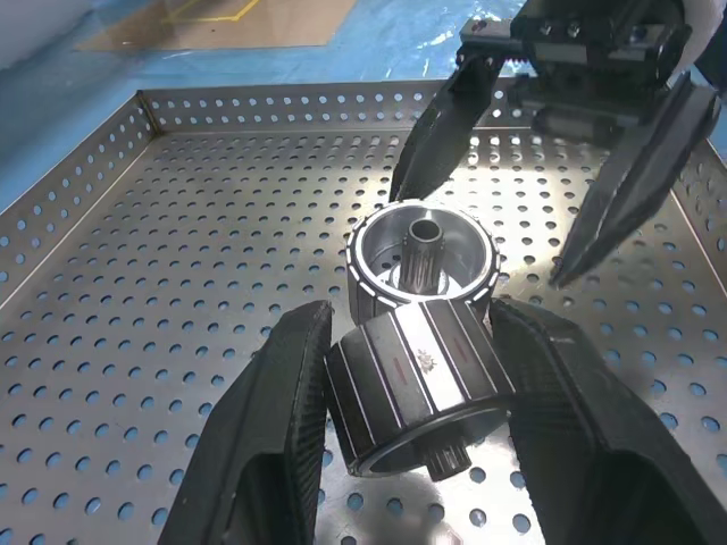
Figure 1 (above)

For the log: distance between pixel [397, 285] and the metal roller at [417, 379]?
~3.7 centimetres.

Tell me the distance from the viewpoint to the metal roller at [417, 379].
~8.0 centimetres.

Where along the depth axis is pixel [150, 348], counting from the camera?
~22.9 centimetres.

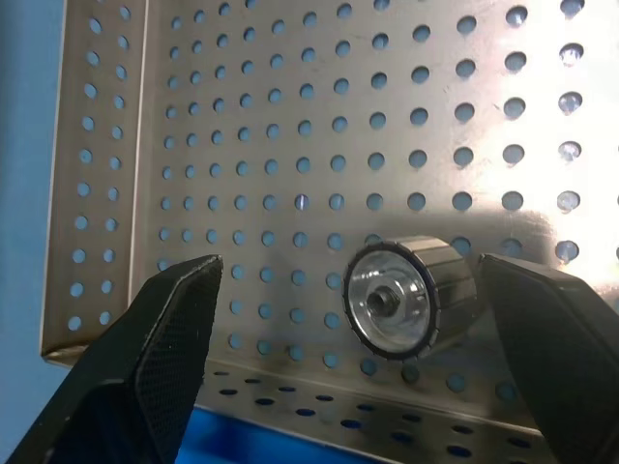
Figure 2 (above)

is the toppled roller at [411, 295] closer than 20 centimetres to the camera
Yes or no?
Yes.

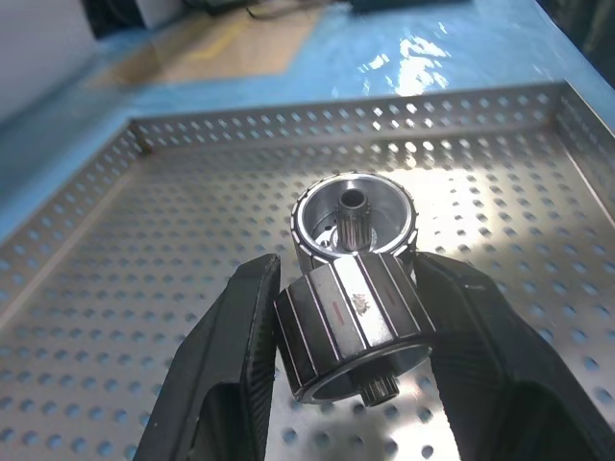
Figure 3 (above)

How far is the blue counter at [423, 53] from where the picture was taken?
~45.6 centimetres.

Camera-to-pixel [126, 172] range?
~36.3 centimetres.

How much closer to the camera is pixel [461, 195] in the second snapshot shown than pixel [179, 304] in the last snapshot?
10.5 centimetres.

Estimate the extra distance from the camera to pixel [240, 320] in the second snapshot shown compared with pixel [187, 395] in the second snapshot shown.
~8.4 centimetres.

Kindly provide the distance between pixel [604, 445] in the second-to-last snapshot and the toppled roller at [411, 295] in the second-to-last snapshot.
~5.0 centimetres.

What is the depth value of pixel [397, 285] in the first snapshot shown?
~11.4 centimetres.

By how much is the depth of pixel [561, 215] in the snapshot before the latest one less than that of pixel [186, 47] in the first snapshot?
44.8 centimetres.

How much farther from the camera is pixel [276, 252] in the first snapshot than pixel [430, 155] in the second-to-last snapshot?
13.7 centimetres.

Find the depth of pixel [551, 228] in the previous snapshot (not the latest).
~11.3 centimetres.

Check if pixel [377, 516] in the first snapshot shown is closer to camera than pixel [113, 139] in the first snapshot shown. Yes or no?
Yes.

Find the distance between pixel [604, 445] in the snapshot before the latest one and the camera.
~6.1 centimetres.

